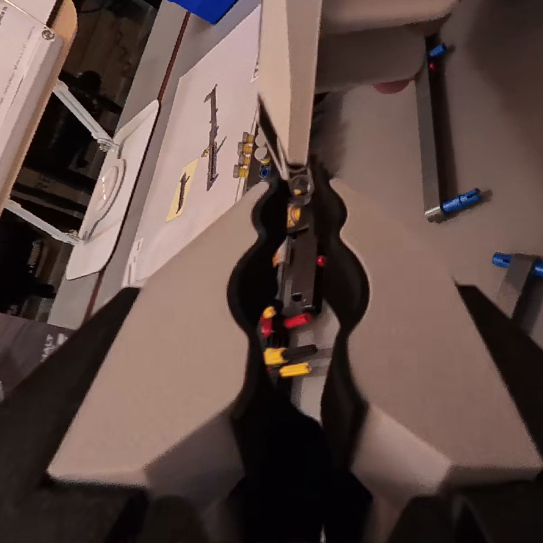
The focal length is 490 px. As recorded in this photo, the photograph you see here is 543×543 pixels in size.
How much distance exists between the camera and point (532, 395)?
0.240 ft

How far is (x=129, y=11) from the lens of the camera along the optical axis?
4.414 m

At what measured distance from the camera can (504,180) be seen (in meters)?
0.181

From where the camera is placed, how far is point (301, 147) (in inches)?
5.28

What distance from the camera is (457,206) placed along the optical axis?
188mm

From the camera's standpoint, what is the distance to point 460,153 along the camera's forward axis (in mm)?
202

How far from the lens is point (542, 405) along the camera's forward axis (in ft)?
0.235

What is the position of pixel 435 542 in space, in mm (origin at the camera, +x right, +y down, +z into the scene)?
(19, 30, 57)

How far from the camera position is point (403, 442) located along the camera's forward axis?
0.068m

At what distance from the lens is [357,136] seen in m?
0.265
